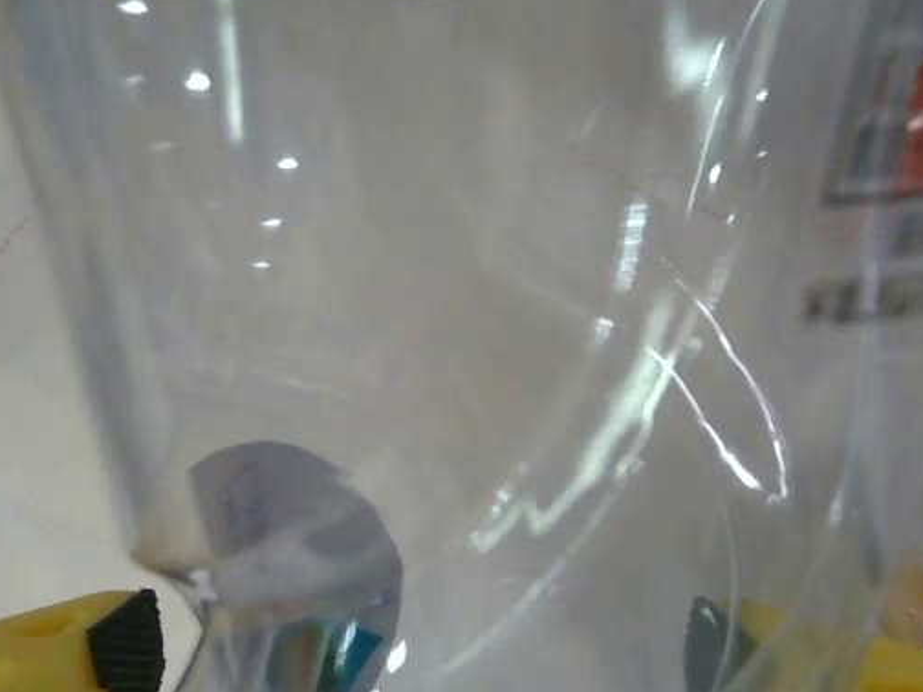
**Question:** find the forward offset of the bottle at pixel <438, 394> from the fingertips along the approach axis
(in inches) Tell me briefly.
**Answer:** Roughly 6 inches ahead of the tips.

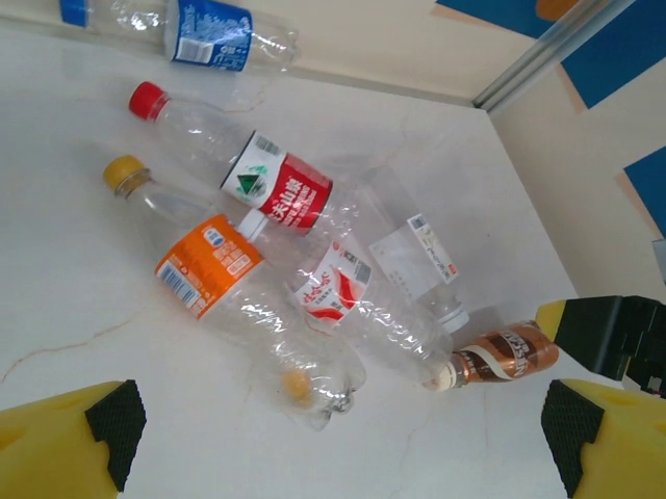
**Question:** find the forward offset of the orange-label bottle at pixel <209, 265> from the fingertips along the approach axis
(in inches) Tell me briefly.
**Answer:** Roughly 7 inches ahead of the tips.

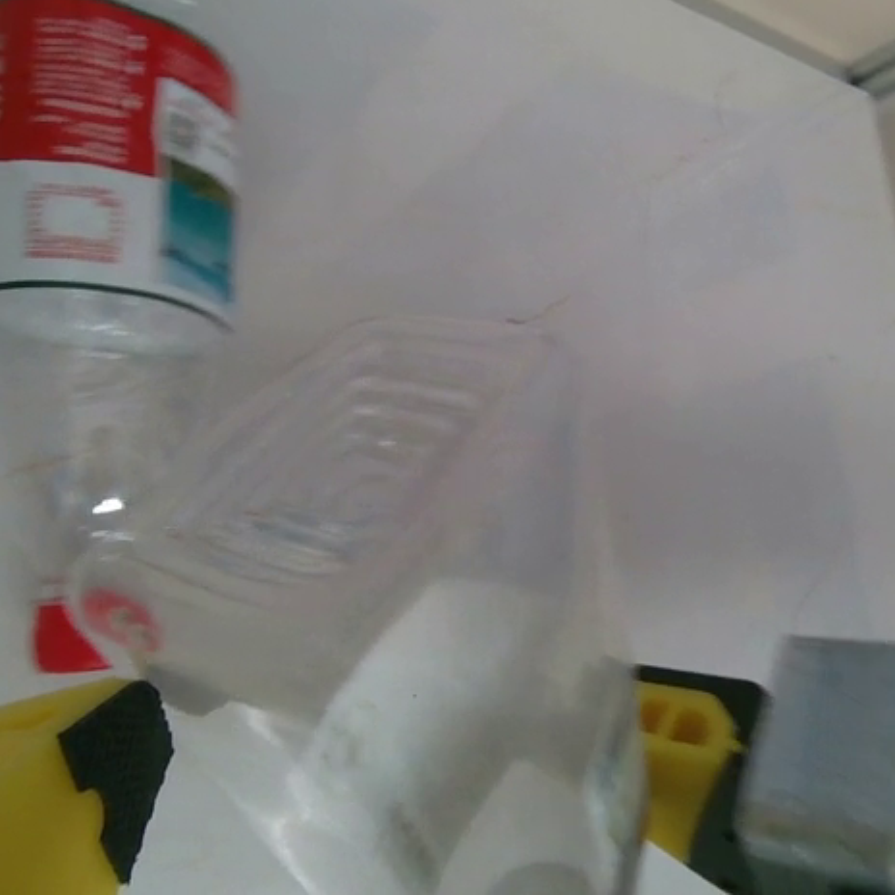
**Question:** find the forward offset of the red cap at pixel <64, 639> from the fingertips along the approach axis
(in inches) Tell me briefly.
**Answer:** Roughly 3 inches ahead of the tips.

